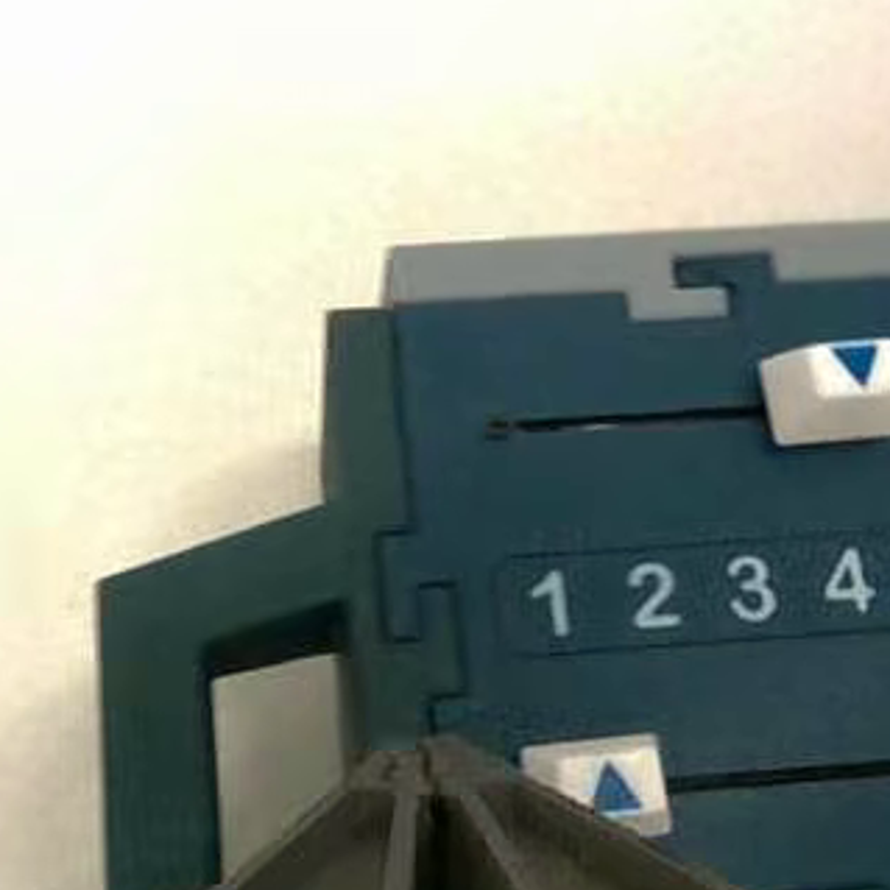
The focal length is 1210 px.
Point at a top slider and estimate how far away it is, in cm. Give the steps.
Pixel: (835, 391)
Edges: (830, 345), (842, 442)
Size in pixels = sqrt((842 - 830)^2 + (442 - 345)^2) = 98 px
Physical size: about 1.5 cm
Distance from the camera = focal length * physical size / size in pixels = 1210 * 1.5 / 98 = 18.5 cm
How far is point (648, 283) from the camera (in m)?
0.191
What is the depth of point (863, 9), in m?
0.309
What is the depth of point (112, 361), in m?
0.278
